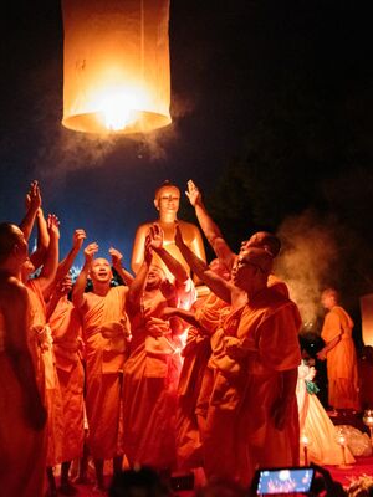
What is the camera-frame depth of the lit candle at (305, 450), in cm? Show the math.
Opposite edges: (303, 435), (305, 465)
Real span across the view ≈ 30.3 cm
Span in pixels = √((305 - 303)² + (465 - 435)²) = 30 px
Focal length ≈ 690 px
Distance from the camera = focal length × real span / span in pixels = 690 × 30.3 / 30 = 696.9 cm
